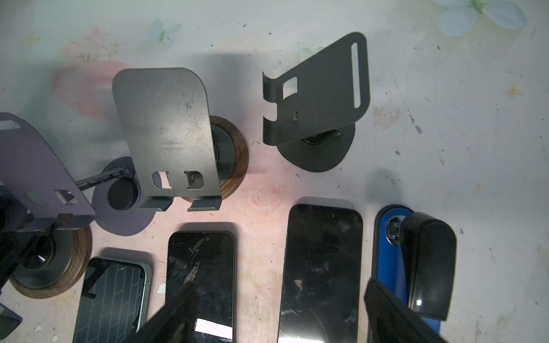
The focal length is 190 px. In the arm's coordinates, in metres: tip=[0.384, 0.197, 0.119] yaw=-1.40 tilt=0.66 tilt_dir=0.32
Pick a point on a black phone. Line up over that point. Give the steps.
Black phone: pixel (201, 253)
Spot straight below the gripper: (289, 253)
Gap right in the picture ≈ -0.090 m
Gap up in the picture ≈ 0.000 m
Picture right, in the arm's axes = (cos(yaw), sin(yaw)) = (cos(-1.40), sin(-1.40)) = (0.170, -0.985)
Picture up, in the arm's axes = (-sin(yaw), cos(yaw)) = (0.985, 0.170)
Move = gap right × picture right + gap up × picture up = -0.090 × (0.170, -0.985) + 0.000 × (0.985, 0.170) = (-0.015, 0.089) m
New position = tip + move = (0.384, 0.197) + (-0.015, 0.089) = (0.369, 0.286) m
Distance to move = √((-0.015)² + 0.089²) = 0.090 m
Lined up before the move (within 0.02 m)? 0.090 ≥ 0.02, so no
